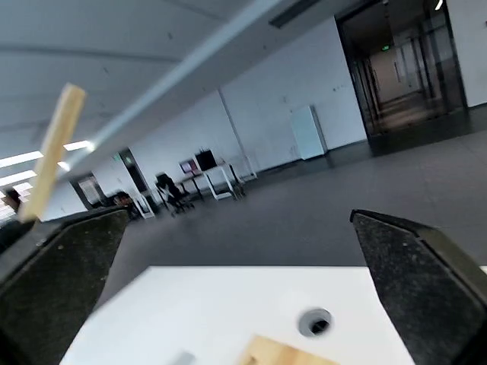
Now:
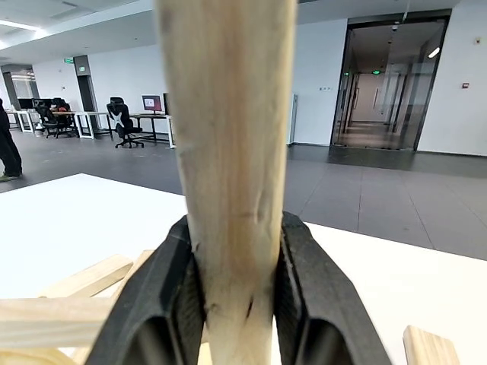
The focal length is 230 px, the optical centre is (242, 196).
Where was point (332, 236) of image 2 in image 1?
hidden
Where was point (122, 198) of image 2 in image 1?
[186, 284]
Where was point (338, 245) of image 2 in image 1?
hidden
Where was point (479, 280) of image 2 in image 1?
out of view
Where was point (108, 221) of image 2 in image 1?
[179, 315]
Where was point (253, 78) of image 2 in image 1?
out of view
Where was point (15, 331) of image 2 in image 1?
out of view
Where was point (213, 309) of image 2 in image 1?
out of view
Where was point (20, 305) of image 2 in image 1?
out of view
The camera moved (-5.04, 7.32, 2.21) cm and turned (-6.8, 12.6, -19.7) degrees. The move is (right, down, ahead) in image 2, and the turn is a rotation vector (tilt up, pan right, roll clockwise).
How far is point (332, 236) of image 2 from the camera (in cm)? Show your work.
Same point in image 1: hidden, so can't triangulate
Depth ~ 40.7 cm
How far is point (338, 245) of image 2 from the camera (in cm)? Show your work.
Same point in image 1: hidden, so can't triangulate
Depth ~ 38.2 cm
